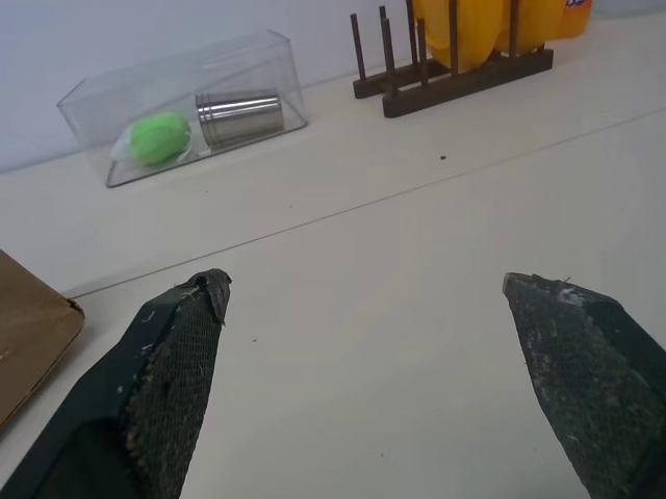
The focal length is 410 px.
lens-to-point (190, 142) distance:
0.444 m.
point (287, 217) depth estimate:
0.313 m.
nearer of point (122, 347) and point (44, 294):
Point (122, 347).
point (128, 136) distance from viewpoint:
0.425 m.
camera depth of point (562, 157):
0.307 m.
